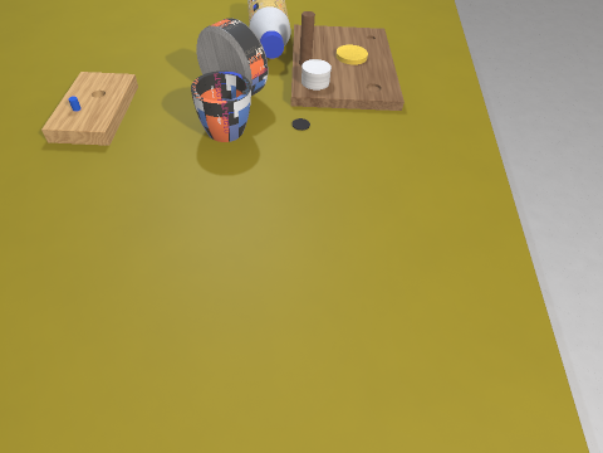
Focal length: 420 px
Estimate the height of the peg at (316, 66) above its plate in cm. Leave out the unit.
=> 2
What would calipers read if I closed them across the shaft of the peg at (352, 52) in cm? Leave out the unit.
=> 4
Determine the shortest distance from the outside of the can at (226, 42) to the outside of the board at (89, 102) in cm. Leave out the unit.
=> 8
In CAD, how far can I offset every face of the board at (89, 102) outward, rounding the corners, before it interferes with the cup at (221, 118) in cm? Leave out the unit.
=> 9
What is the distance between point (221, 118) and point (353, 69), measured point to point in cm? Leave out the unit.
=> 21
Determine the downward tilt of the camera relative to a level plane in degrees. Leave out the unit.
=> 49
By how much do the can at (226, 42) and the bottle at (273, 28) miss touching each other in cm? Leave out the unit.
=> 5
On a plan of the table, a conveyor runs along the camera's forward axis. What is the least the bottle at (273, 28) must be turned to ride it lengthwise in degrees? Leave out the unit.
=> 10
